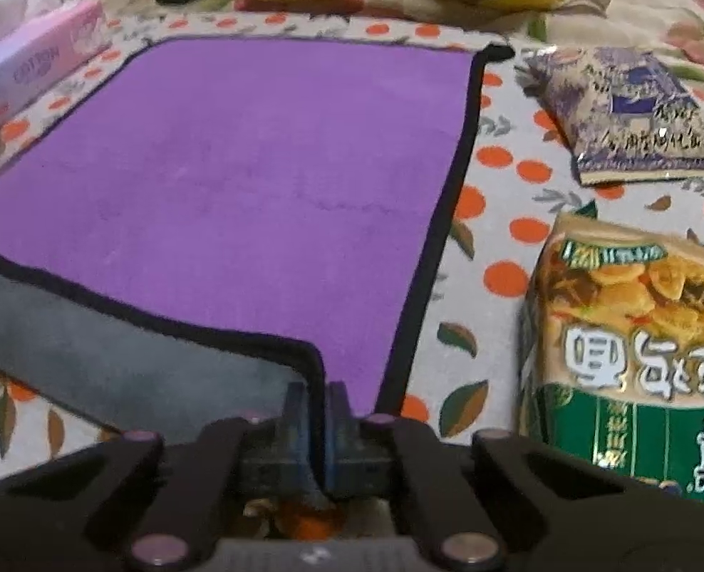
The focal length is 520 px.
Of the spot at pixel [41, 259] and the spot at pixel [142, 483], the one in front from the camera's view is the spot at pixel [142, 483].
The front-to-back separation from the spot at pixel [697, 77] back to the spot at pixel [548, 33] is 0.08 m.
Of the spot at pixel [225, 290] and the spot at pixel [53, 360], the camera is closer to the spot at pixel [53, 360].
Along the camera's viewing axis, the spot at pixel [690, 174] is 0.27 m out.
